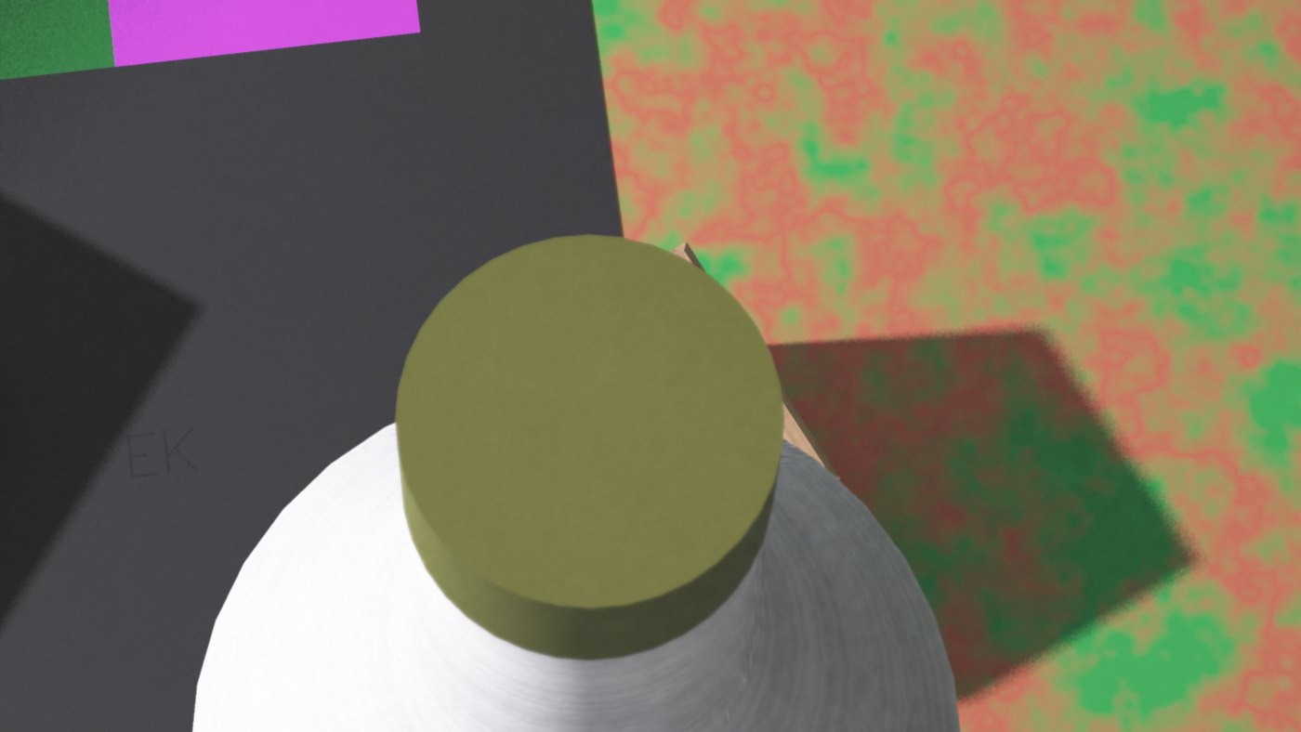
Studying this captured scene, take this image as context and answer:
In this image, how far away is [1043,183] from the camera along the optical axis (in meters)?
0.719

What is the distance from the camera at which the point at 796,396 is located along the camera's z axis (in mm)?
709

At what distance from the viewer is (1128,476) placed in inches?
27.84

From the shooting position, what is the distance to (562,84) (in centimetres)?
72.2

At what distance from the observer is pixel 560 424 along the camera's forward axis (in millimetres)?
393

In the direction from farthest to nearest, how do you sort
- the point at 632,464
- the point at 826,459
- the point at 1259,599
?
the point at 1259,599, the point at 826,459, the point at 632,464

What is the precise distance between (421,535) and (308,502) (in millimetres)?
107

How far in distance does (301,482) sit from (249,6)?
0.070 metres

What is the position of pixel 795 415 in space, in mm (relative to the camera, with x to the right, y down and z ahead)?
(19, 6, 658)

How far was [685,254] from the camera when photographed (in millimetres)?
663

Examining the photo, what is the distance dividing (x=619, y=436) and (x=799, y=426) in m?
0.264

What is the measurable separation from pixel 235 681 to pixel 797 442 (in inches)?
6.84

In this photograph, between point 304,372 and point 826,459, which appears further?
point 304,372

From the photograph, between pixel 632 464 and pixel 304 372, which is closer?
pixel 632 464

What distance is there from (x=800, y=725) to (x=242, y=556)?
0.246 metres

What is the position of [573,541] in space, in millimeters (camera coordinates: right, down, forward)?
(-6, 13, 391)

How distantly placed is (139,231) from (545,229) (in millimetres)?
57

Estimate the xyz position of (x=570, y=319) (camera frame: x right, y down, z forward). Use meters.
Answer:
(-0.006, -0.004, 0.396)

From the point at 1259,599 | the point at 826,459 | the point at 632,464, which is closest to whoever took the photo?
the point at 632,464

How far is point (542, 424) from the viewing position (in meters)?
0.393

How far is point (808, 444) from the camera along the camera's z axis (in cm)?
65.6

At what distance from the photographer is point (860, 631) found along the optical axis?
482 mm

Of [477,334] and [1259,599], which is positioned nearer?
[477,334]
